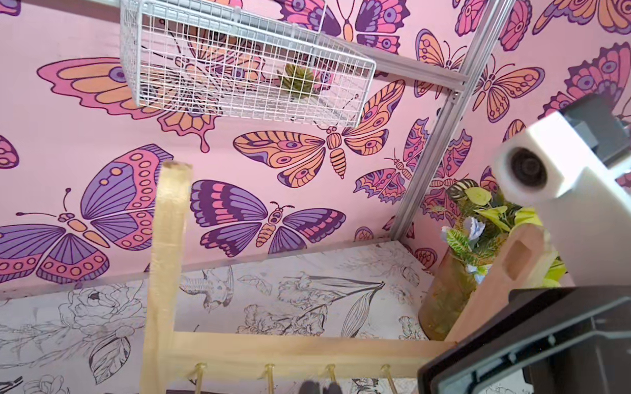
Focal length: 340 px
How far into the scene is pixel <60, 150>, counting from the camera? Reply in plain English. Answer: Looking through the camera, pixel <60, 150> is about 18.3 in away.
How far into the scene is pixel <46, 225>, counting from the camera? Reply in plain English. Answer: Looking through the camera, pixel <46, 225> is about 19.6 in away.
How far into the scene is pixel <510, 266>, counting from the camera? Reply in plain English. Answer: Looking through the camera, pixel <510, 266> is about 9.1 in away.
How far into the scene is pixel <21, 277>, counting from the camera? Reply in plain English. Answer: Looking through the camera, pixel <21, 277> is about 20.1 in away.
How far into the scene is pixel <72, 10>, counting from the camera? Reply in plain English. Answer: Looking through the camera, pixel <72, 10> is about 16.0 in away.
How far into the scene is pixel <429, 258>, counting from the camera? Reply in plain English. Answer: Looking through the camera, pixel <429, 258> is about 34.5 in away.
